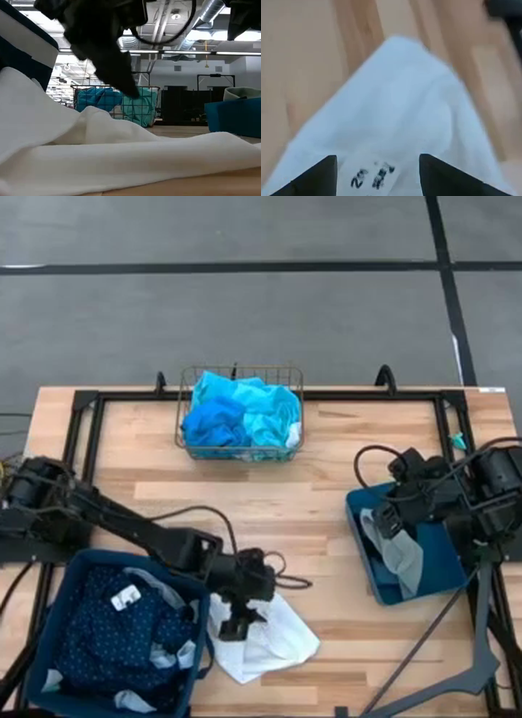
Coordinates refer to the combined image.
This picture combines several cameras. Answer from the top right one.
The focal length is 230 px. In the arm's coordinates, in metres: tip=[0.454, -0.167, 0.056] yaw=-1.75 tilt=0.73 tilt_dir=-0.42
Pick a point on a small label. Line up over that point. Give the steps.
Small label: pixel (371, 189)
Where the gripper would land: (360, 179)
Offset right in the picture ≈ 0.007 m
Offset up in the picture ≈ -0.007 m
Picture right, in the arm's axes = (cos(yaw), sin(yaw)) = (cos(-1.75), sin(-1.75)) = (-0.178, -0.984)
Picture up, in the arm's axes = (-sin(yaw), cos(yaw)) = (0.984, -0.178)
Move = offset right · picture right + offset up · picture up = 0.007 · (-0.178, -0.984) + (-0.007) · (0.984, -0.178) = (-0.008, -0.006) m
Target = tip + move = (0.454, -0.167) + (-0.008, -0.006) = (0.446, -0.173) m
Length of the move = √((-0.008)² + (-0.006)²) = 0.010 m
Lined up already (within 0.02 m)? 0.010 < 0.02, so yes
